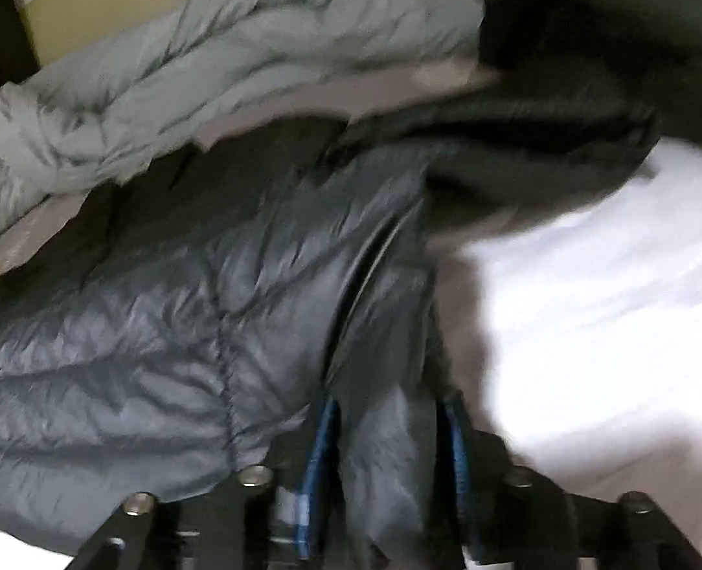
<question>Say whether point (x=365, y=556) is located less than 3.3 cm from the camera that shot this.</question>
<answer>no</answer>
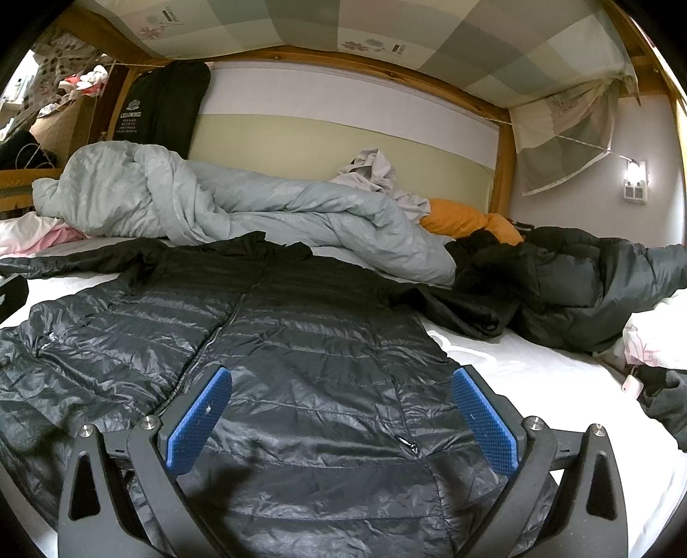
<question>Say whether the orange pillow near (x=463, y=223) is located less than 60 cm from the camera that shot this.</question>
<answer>no</answer>
